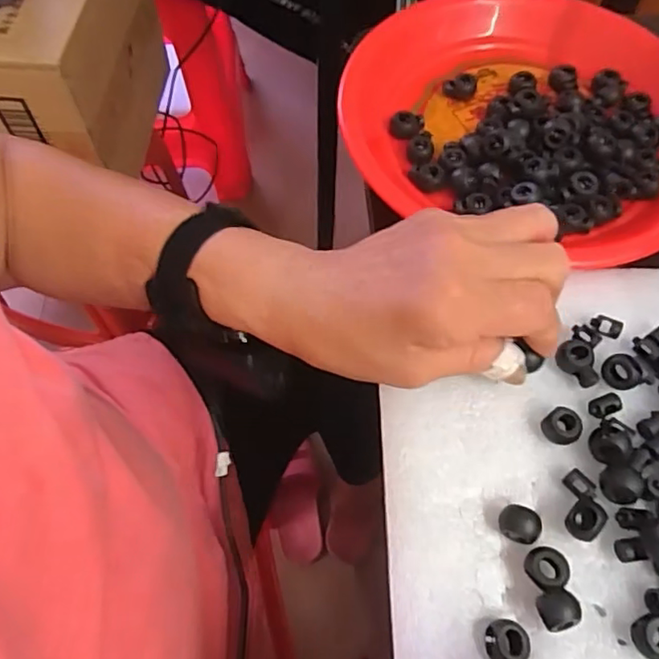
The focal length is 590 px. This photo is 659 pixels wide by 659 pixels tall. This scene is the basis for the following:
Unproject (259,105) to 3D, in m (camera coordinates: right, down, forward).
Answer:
(-0.170, -0.537, 1.389)

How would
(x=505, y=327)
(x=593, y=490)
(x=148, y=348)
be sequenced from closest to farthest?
(x=505, y=327), (x=593, y=490), (x=148, y=348)

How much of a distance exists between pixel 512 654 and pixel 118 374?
354mm

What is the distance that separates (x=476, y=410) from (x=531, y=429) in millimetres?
28

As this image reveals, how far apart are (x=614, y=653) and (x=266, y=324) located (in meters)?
0.202

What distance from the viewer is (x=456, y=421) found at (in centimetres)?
29.2

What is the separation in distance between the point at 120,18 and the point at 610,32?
511 mm

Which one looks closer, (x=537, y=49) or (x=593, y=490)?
(x=593, y=490)

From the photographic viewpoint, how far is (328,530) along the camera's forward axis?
963mm

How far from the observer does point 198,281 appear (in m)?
0.289

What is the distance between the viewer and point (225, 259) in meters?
0.285

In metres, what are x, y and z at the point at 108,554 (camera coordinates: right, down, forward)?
(-0.103, 0.105, 0.271)

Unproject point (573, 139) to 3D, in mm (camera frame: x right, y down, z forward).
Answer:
(145, -113, 353)

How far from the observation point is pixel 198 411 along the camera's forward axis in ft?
1.625

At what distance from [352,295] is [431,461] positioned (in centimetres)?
9.2

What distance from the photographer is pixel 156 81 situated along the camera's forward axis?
771 mm

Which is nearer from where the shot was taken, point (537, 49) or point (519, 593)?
point (519, 593)

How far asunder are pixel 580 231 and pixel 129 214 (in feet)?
0.842

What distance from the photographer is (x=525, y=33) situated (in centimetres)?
42.0

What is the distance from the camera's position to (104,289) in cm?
33.1

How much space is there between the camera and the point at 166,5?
867 mm

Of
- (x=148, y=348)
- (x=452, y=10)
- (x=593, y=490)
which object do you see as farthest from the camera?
(x=148, y=348)

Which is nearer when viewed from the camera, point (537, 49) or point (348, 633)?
point (537, 49)
